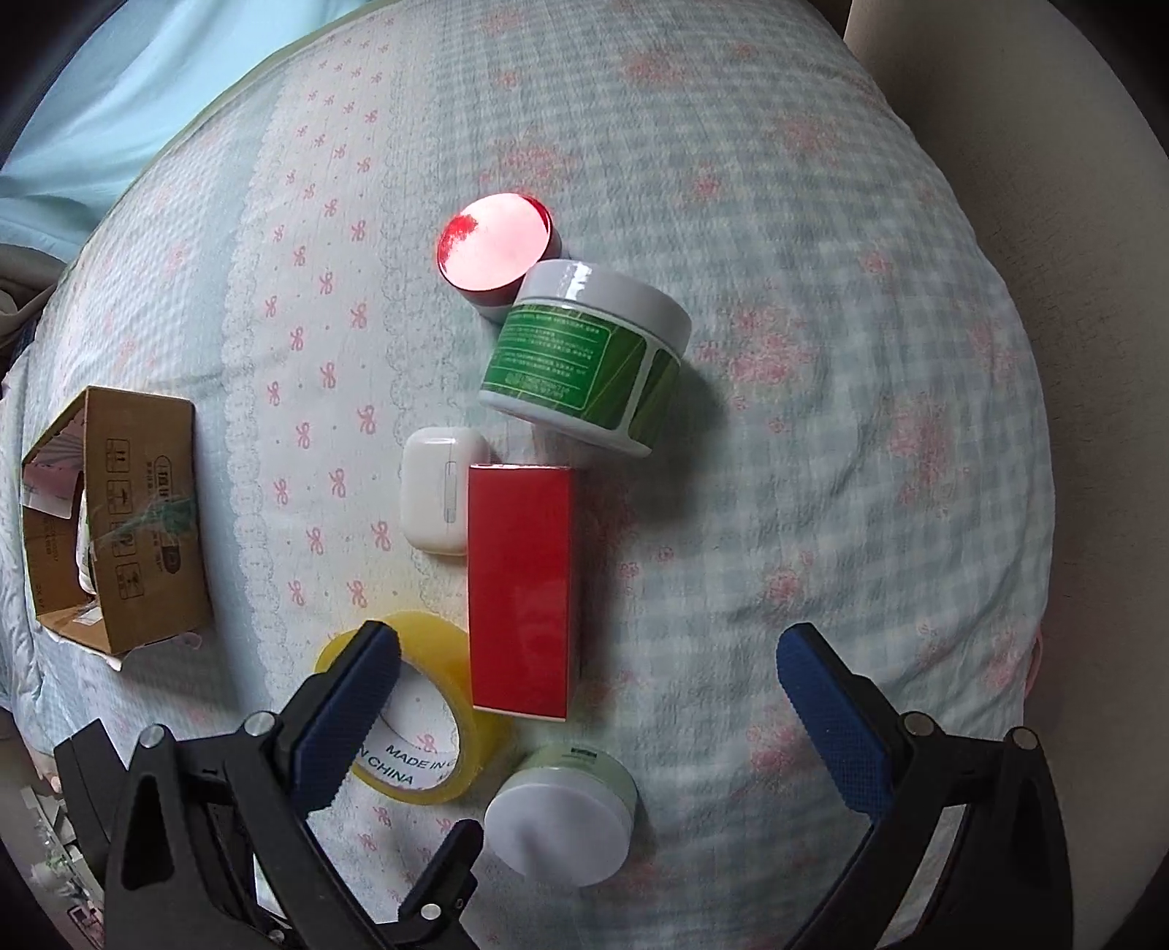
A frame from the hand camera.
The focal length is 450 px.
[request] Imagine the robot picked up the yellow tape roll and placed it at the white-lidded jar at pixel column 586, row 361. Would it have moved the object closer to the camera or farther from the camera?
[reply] closer
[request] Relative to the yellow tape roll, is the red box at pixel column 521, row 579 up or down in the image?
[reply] up
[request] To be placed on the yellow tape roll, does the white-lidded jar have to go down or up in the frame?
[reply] down
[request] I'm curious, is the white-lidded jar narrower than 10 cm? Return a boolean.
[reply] true
